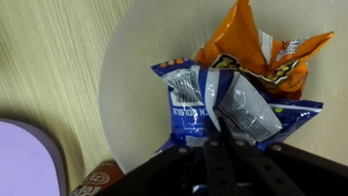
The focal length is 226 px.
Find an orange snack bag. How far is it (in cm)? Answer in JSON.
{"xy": [236, 41], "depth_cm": 17.1}
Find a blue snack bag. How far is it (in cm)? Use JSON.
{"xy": [187, 115], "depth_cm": 15.5}
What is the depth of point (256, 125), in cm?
15.3
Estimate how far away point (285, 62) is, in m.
0.169
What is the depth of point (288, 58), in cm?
17.0
